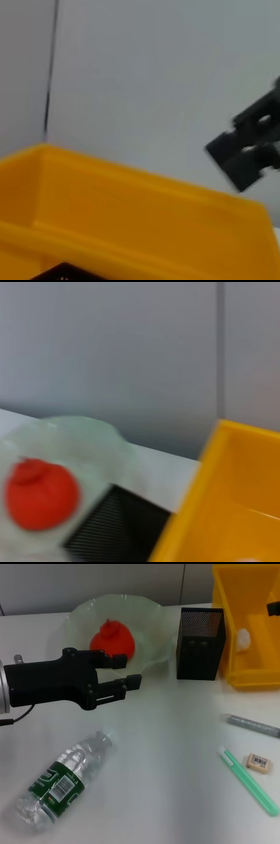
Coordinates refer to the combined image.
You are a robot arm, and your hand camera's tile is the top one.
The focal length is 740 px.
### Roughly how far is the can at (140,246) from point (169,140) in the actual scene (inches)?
12.0 inches.

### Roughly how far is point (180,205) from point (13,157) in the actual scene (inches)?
4.9 inches.

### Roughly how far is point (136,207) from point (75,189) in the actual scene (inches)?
2.0 inches.

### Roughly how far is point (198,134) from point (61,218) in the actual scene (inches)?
11.4 inches.

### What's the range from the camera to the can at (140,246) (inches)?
21.7 inches.

